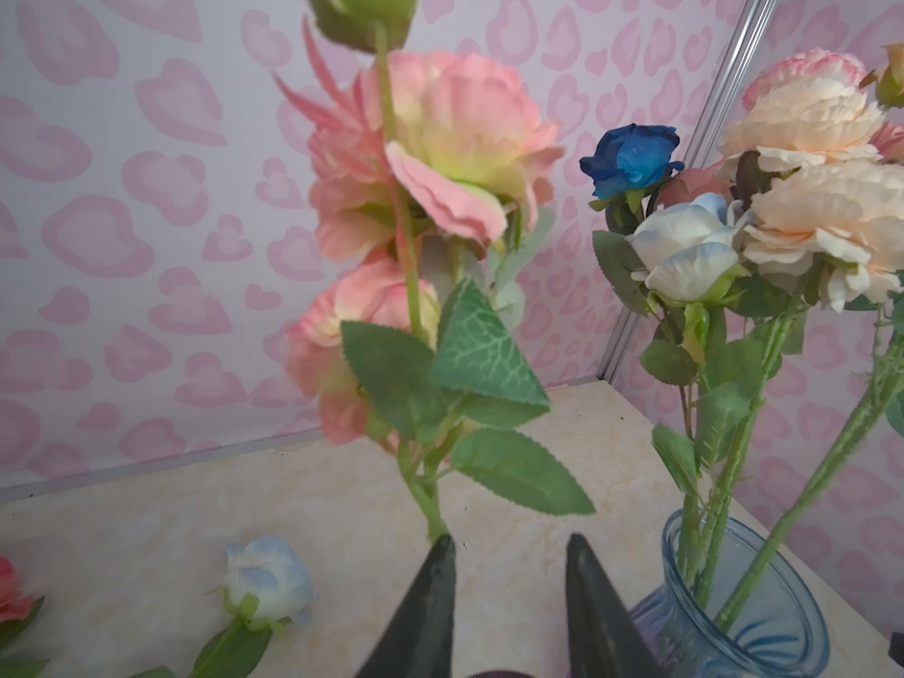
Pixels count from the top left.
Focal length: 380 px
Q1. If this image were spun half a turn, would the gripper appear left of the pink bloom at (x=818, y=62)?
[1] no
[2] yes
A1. [1]

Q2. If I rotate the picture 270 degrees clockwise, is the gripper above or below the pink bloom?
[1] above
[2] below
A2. [2]

